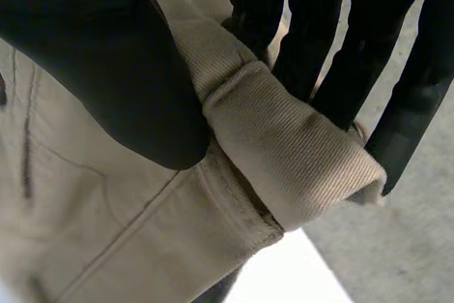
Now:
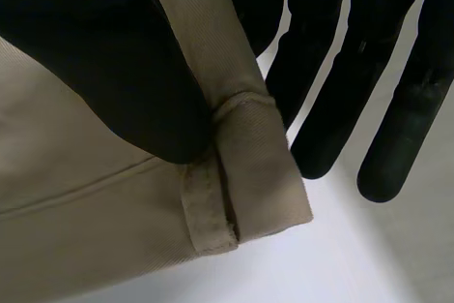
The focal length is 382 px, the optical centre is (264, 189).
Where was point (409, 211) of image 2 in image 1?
[345, 221]
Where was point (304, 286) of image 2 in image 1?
[258, 287]
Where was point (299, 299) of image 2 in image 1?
[254, 298]
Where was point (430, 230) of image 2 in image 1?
[363, 235]
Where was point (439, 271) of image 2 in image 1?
[374, 268]
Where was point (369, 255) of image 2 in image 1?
[316, 260]
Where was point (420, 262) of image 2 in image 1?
[358, 263]
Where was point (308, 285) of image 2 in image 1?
[262, 286]
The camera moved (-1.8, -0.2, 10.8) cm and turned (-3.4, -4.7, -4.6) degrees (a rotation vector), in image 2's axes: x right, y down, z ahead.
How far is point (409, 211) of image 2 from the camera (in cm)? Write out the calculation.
Same point in image 1: (345, 221)
Lens distortion: small
Corrected for the turn = (345, 221) rotated by (3.4, 4.7, 4.6) degrees = (376, 206)
Parallax in x = 376 - 409 = -33 px
Pixels from centre = 376 - 264 = 112 px
Depth = (focal length × move right - pixels from centre × move ahead) / parallax = (382 × (-1.8) - 112 × 10.8) / (-33) = (-687.6 - 1209.6) / (-33) = -1897.2 / (-33) = 57.5 cm
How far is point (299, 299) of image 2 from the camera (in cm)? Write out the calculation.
Same point in image 1: (254, 298)
Lens distortion: small
Corrected for the turn = (254, 298) rotated by (3.4, 4.7, 4.6) degrees = (278, 274)
Parallax in y = 274 - 299 = -25 px
Pixels from centre = 274 - 189 = 85 px
Depth = (focal length × move down - pixels from centre × move ahead) / parallax = (382 × (-0.2) - 85 × 10.8) / (-25) = (-76.4 - 918) / (-25) = -994.4 / (-25) = 39.8 cm
